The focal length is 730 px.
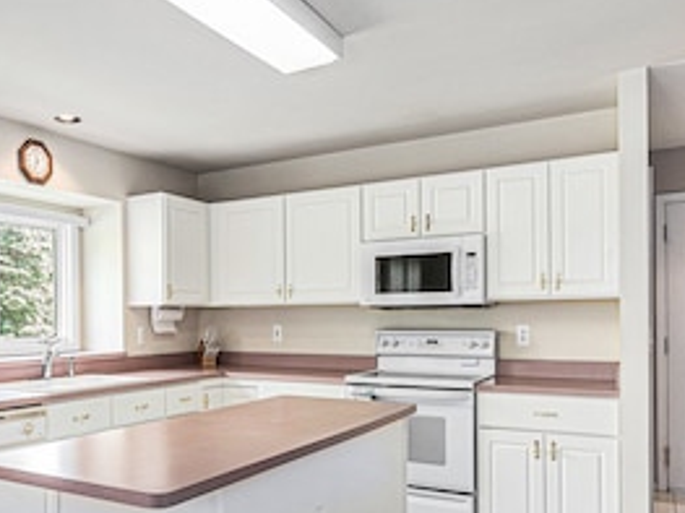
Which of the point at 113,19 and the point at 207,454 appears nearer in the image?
the point at 207,454

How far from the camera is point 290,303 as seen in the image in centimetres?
489

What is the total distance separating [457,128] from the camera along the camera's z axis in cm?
473

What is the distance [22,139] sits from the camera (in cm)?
394

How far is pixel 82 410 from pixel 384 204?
7.24 feet

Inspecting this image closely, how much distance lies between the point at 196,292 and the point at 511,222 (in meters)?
2.13

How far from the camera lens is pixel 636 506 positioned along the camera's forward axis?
3.65m

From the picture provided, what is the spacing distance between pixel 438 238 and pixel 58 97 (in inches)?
89.5

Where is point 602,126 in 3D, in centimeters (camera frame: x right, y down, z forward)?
(142, -73, 452)

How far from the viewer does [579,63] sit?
12.0ft

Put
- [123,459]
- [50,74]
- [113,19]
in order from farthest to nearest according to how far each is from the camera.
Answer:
[50,74]
[113,19]
[123,459]

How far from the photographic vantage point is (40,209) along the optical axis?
4.48 meters

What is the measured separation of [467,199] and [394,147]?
0.84 m

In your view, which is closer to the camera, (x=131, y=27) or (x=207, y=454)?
(x=207, y=454)

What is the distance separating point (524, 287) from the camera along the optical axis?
422 centimetres

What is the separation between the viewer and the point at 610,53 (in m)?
3.53

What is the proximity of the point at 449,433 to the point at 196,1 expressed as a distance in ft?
8.70

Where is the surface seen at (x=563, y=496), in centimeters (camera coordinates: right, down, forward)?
(106, 120, 383)

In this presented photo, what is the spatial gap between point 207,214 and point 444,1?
2785 millimetres

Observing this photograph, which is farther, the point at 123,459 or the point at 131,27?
the point at 131,27

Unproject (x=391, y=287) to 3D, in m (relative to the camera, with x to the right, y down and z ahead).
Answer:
(0.26, 0.20, 4.51)

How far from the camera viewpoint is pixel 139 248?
477 centimetres

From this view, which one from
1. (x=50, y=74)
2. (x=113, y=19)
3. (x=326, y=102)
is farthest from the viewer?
(x=326, y=102)
